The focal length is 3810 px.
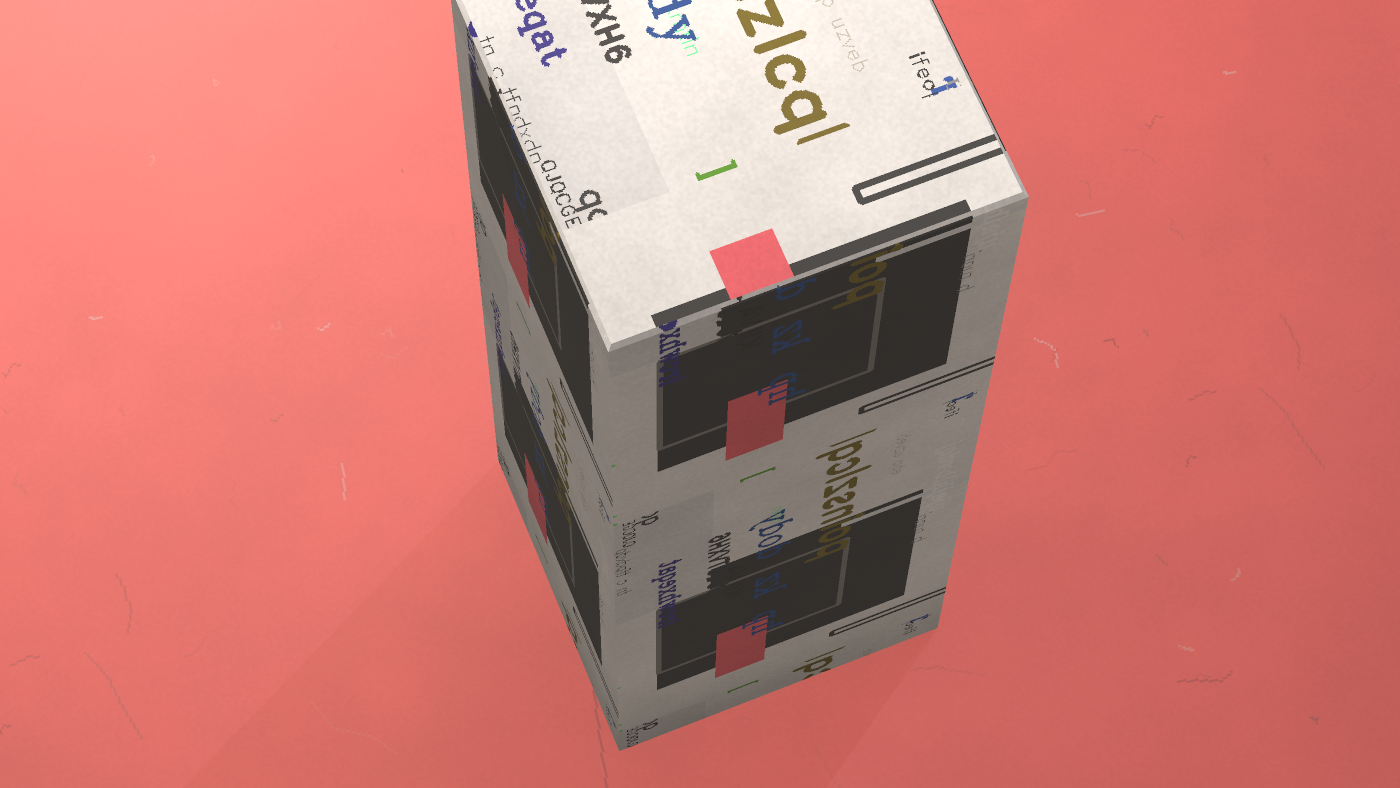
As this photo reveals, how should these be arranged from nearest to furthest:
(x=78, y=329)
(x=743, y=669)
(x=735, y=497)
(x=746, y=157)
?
1. (x=746, y=157)
2. (x=735, y=497)
3. (x=743, y=669)
4. (x=78, y=329)

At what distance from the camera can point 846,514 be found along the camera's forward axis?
2.240 feet

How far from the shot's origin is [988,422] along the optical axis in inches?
30.99

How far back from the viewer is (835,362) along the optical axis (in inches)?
24.12

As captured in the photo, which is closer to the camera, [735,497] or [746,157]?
[746,157]

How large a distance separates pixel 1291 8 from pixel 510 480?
0.202 meters

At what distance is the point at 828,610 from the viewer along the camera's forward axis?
730 millimetres

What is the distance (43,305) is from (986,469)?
19.9 centimetres

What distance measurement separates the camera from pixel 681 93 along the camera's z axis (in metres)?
0.587

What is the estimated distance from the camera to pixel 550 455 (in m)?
0.690

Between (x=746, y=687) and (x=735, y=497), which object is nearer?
(x=735, y=497)

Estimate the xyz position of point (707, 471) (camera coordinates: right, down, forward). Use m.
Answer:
(0.001, 0.013, 0.634)

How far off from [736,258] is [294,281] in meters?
0.239

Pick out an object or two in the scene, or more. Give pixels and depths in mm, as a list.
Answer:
- box [734,325]: 582 mm

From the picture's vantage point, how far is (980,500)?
780 mm

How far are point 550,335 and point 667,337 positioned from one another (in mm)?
58

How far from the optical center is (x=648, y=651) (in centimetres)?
70.8

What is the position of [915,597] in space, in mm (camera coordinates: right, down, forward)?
(42, 40, 744)
